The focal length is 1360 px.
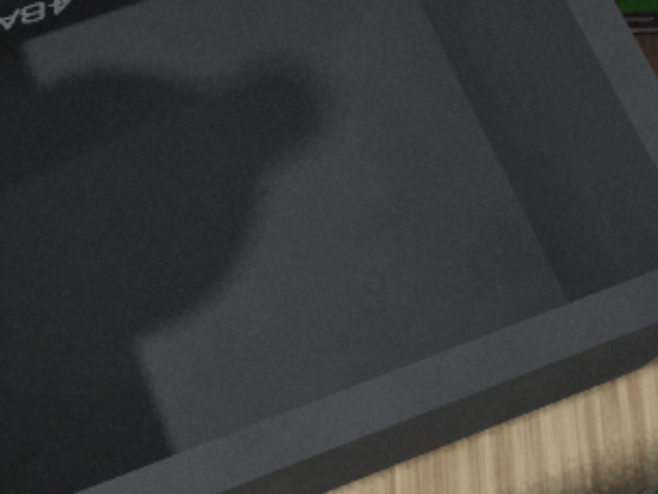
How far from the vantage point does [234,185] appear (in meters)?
0.519

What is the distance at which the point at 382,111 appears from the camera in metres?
0.533

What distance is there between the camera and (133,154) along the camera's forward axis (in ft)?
1.702

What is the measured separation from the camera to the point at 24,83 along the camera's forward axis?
52.4 cm

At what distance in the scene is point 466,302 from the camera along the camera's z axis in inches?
20.22

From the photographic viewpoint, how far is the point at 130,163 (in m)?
0.518
